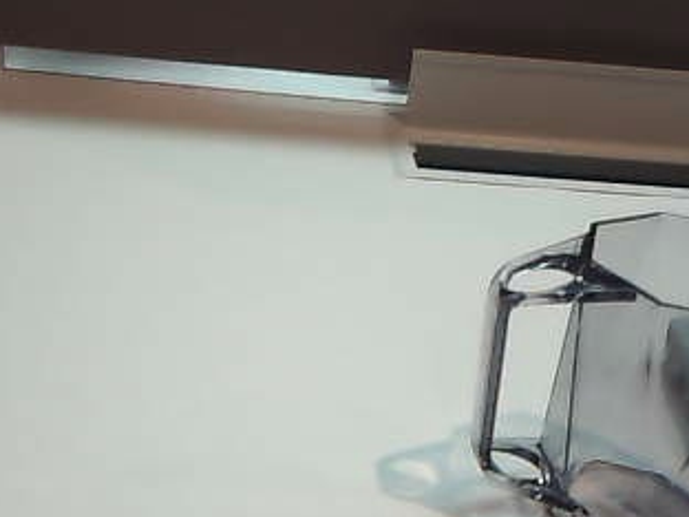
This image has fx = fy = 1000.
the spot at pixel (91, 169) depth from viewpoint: 60.9 cm.
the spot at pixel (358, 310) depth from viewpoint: 48.6 cm.
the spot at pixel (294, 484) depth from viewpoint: 36.2 cm.
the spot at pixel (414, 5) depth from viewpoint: 73.8 cm.
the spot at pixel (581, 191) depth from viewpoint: 66.3 cm.
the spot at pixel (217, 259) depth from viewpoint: 51.9 cm.
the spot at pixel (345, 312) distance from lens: 48.3 cm.
